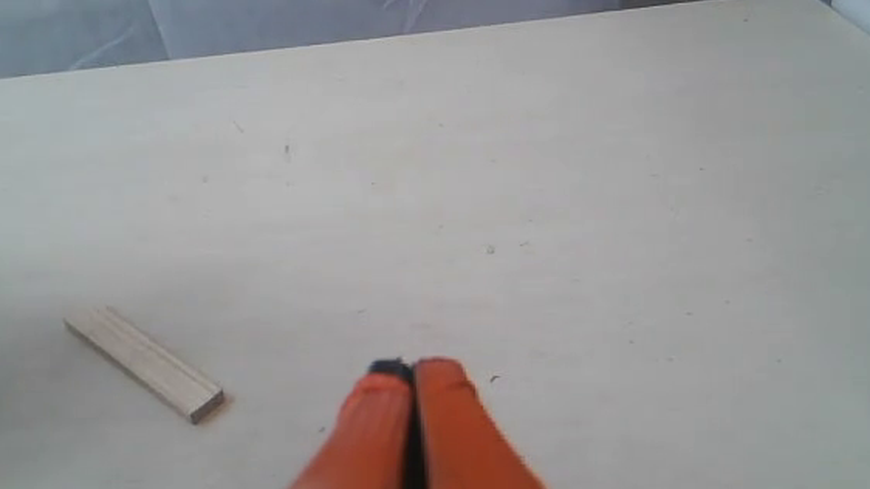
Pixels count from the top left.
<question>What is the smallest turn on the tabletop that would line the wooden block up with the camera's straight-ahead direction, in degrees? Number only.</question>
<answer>48</answer>
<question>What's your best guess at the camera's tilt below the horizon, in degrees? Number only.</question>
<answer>38</answer>
